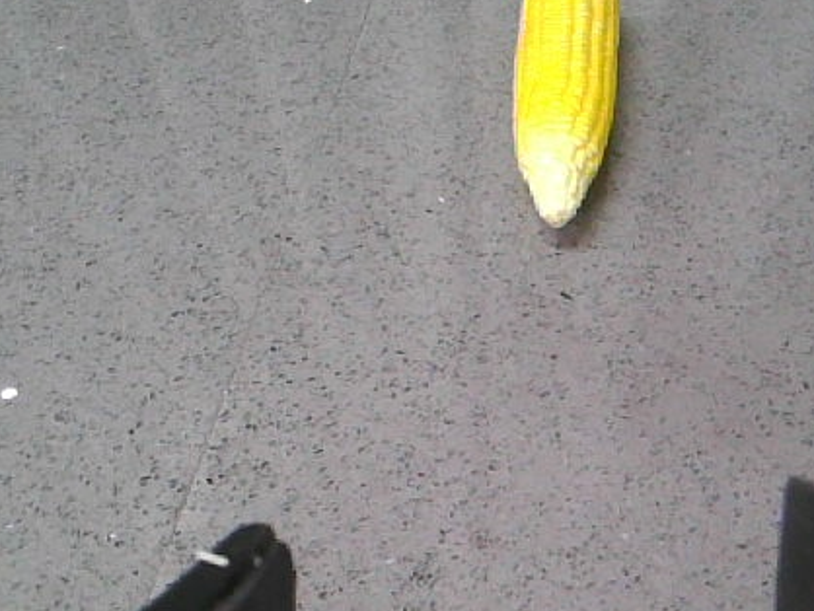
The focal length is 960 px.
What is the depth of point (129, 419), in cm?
34.7
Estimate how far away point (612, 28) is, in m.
0.459
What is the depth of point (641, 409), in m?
0.351
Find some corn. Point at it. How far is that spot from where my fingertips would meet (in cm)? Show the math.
Where the fingertips would meet: pixel (548, 586), depth ~ 11.7 cm
Corn: pixel (567, 80), depth ~ 42.1 cm
Ahead = object depth - fingertip depth = 42.1 - 11.7 = 30.4 cm
Right of the fingertips ~ 1.6 cm
Down from the fingertips ~ -13.9 cm
Total distance = sqrt(ahead**2 + right**2 + down**2) = sqrt(30.4**2 + 1.6**2 + (-13.9)**2) = 33.5 cm
